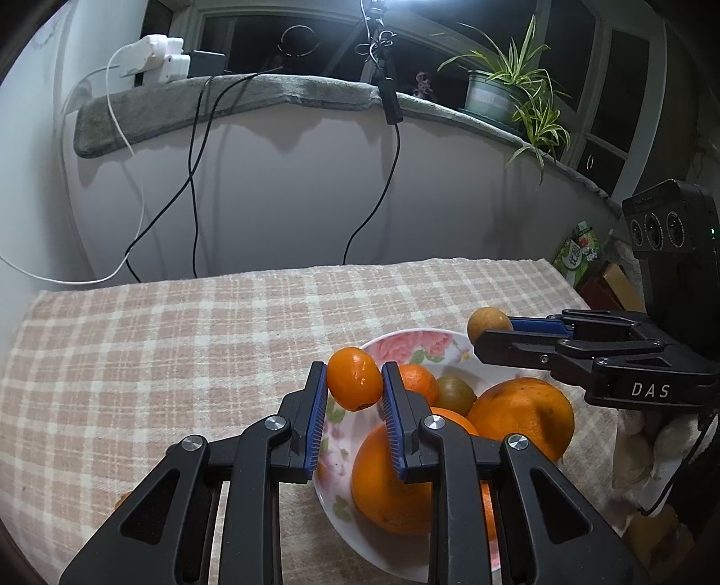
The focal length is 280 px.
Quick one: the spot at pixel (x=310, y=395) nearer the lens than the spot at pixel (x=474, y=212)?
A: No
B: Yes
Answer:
B: Yes
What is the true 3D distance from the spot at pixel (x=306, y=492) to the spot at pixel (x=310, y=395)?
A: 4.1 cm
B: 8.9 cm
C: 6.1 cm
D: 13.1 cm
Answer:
B: 8.9 cm
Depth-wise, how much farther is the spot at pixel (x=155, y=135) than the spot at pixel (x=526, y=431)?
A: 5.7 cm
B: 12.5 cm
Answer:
B: 12.5 cm
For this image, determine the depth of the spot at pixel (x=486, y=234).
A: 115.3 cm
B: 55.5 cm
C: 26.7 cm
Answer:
B: 55.5 cm
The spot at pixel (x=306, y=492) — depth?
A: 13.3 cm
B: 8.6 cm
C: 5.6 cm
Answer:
A: 13.3 cm
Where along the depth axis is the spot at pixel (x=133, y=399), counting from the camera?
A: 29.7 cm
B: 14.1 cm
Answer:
B: 14.1 cm
